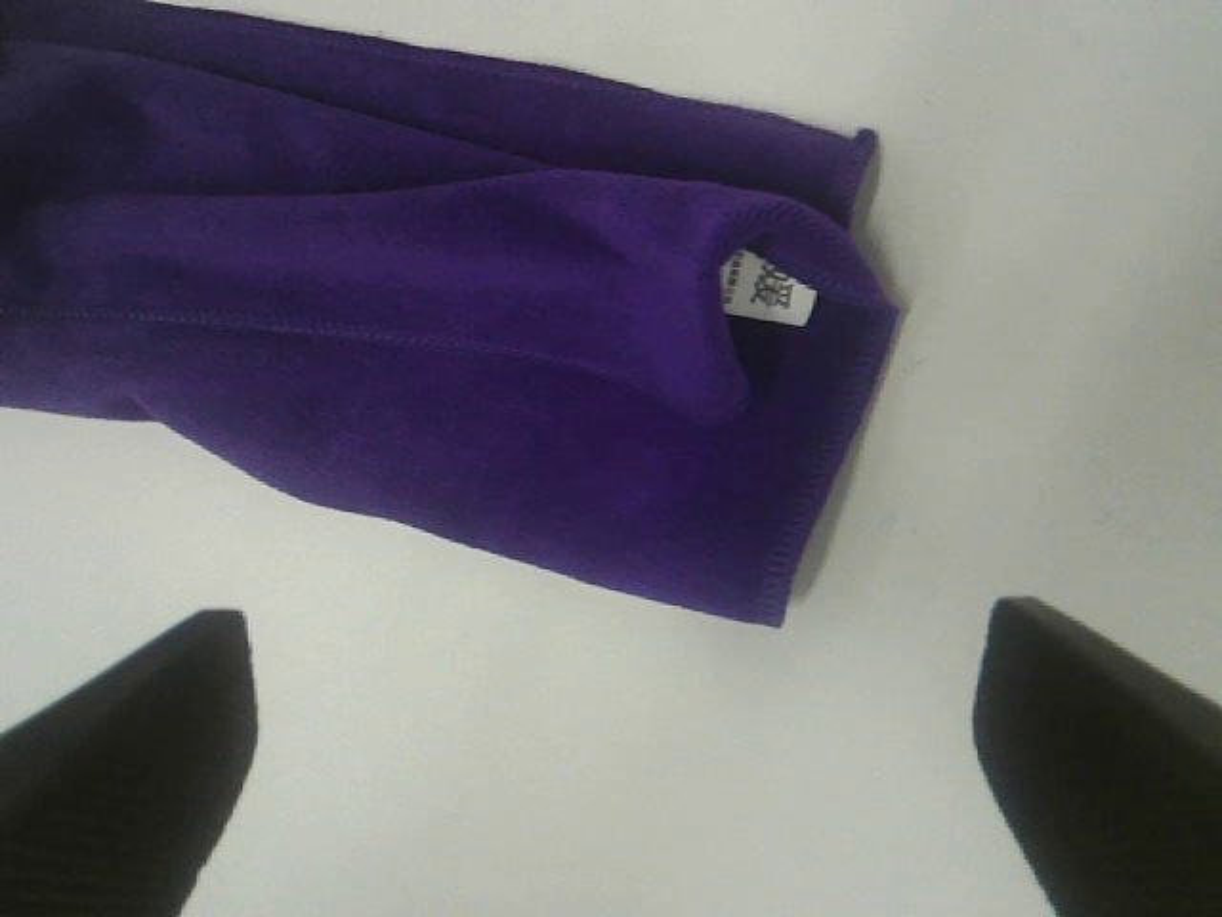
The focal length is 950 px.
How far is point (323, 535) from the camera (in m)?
0.29
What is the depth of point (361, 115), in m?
0.27
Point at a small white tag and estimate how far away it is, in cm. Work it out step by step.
Location: (766, 289)
Edges: (720, 276), (812, 307)
Size in the image = √((812 − 720)² + (307 − 276)²) = 97 px
Physical size ≈ 2.6 cm
Depth = focal length × physical size ÷ size in the image = 950 × 2.6 ÷ 97 = 25.5 cm
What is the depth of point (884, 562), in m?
0.25
